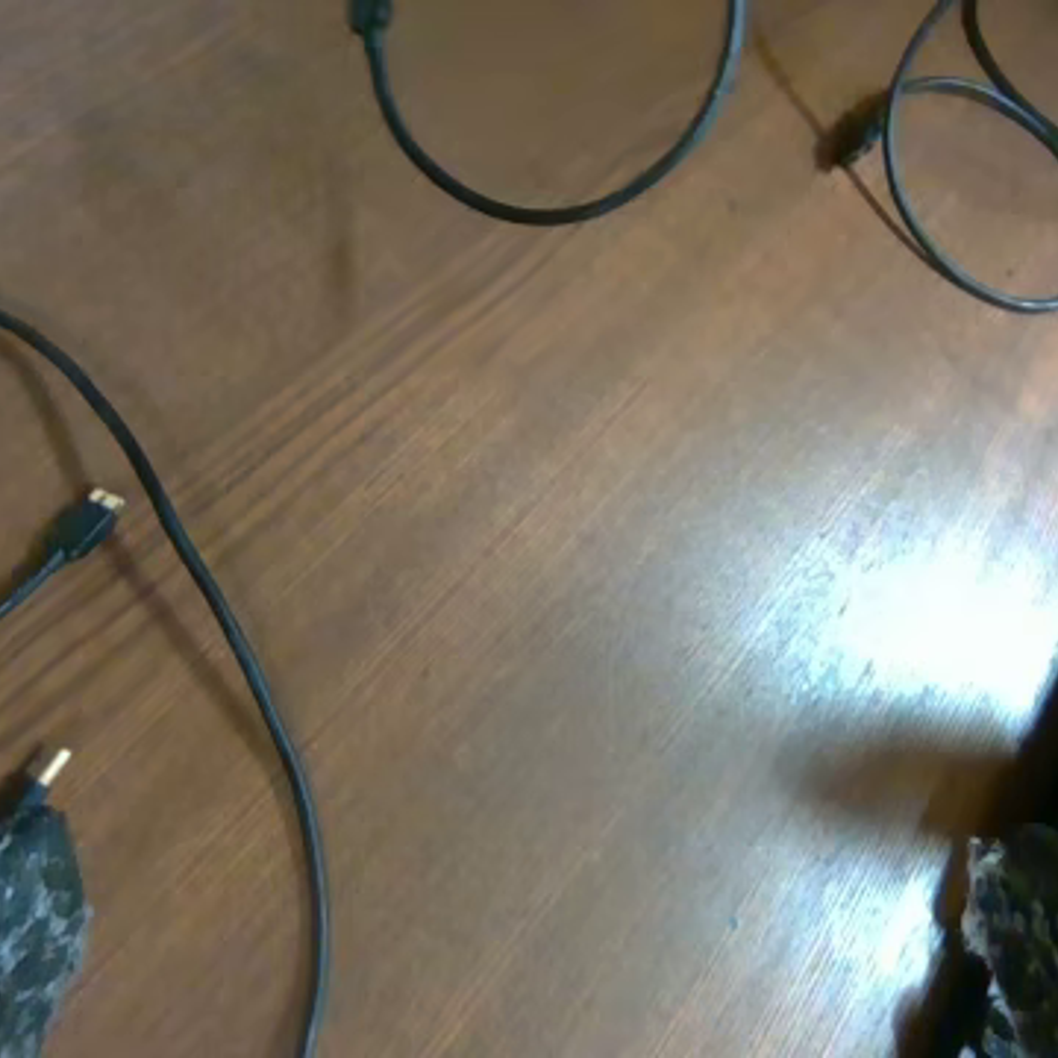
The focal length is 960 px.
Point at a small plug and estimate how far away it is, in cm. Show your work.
Pixel: (86, 524)
Edge pixels: (58, 551), (114, 495)
Size in pixels = √((114 - 58)² + (551 - 495)²) = 79 px
True size ≈ 2.7 cm
Depth = focal length × true size / size in pixels = 960 × 2.7 / 79 = 32.8 cm
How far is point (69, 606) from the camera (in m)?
0.330
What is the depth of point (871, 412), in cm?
46.4
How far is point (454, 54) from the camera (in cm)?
46.3
